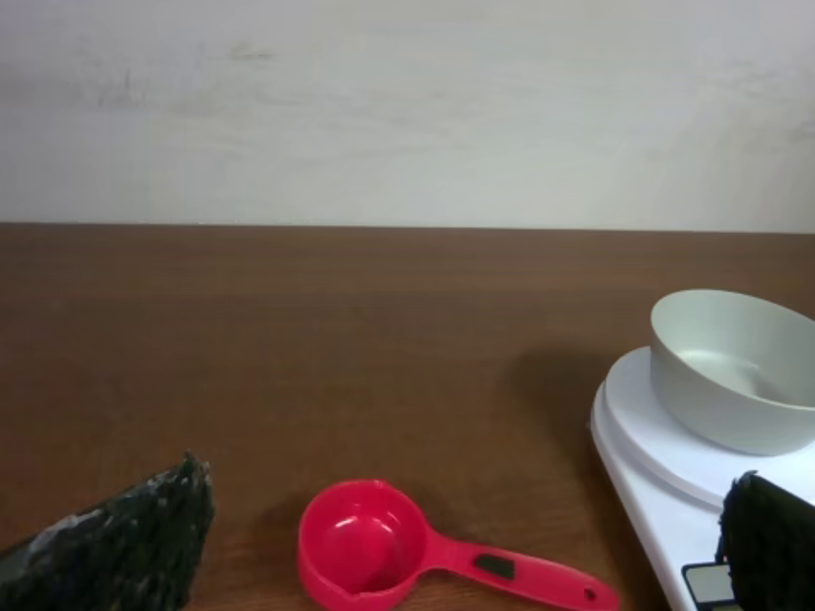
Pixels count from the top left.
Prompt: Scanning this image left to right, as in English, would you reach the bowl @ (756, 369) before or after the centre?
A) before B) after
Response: B)

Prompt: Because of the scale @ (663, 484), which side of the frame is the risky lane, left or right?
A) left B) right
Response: B)

